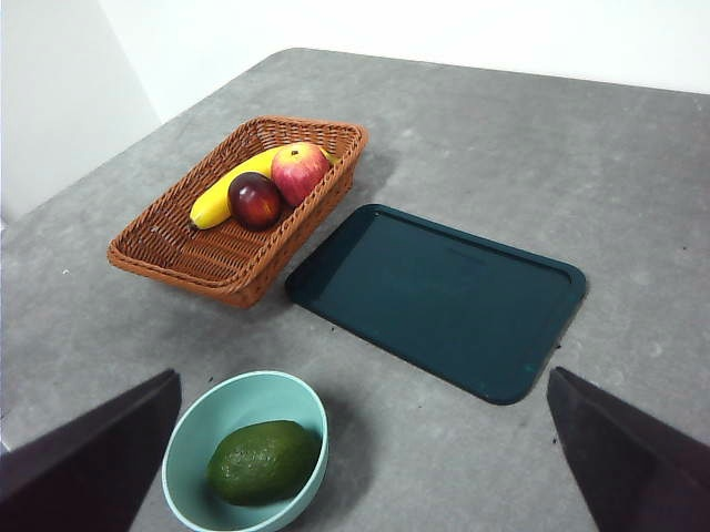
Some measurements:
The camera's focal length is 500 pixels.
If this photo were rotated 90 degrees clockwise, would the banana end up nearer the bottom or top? top
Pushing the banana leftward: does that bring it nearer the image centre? no
